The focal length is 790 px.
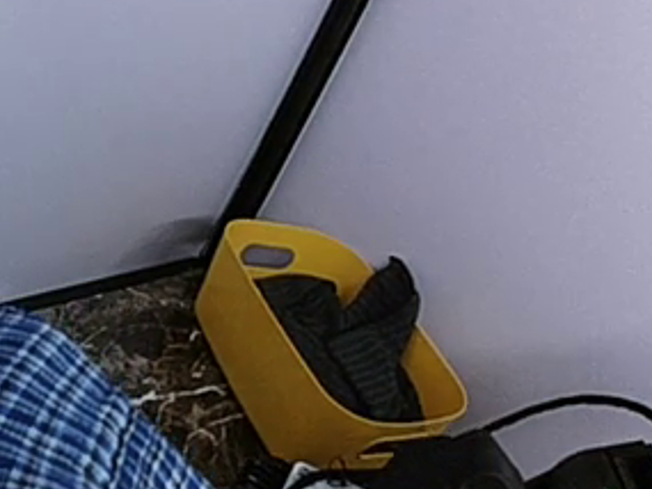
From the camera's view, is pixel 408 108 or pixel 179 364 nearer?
pixel 179 364

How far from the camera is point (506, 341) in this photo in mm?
887

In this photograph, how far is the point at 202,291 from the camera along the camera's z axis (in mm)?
871

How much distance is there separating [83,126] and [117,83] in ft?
0.174

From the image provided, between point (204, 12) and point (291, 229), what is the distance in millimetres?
295

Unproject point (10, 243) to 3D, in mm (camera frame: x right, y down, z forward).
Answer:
(-311, -3, 732)

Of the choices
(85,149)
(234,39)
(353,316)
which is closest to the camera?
(85,149)

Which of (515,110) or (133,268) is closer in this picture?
(515,110)

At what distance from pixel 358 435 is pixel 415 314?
0.218 meters

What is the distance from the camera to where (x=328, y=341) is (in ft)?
2.819

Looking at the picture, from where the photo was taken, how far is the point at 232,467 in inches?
28.45

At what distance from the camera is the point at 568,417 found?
860 millimetres

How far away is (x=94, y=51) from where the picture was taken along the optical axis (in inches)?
26.28

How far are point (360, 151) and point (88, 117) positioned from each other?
1.188 ft

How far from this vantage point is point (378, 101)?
93.8 centimetres

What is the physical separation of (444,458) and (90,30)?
1.541ft

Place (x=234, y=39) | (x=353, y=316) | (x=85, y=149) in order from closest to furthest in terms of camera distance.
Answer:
(x=85, y=149) < (x=234, y=39) < (x=353, y=316)

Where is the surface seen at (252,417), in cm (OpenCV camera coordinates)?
(-7.2, 17.3, 77.5)

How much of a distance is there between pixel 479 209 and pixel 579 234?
121 millimetres

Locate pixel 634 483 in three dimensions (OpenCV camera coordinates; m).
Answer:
(0.183, 0.131, 0.418)

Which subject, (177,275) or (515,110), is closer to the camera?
(515,110)

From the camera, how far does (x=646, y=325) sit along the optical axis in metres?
0.797

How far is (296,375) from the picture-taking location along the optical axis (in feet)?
2.338
